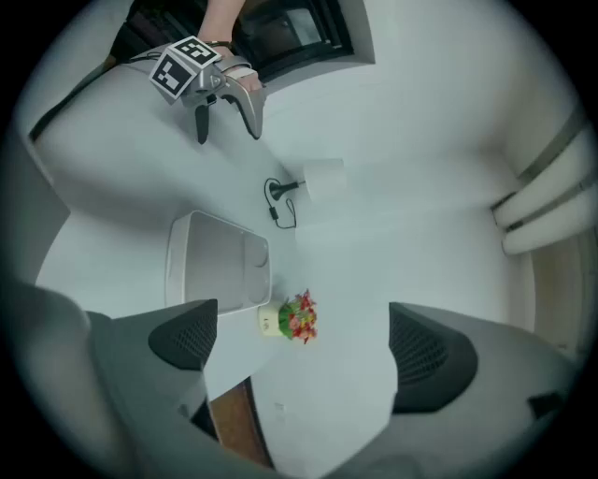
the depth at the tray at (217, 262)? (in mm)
262
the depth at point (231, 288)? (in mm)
281
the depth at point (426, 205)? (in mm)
662
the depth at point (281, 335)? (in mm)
422
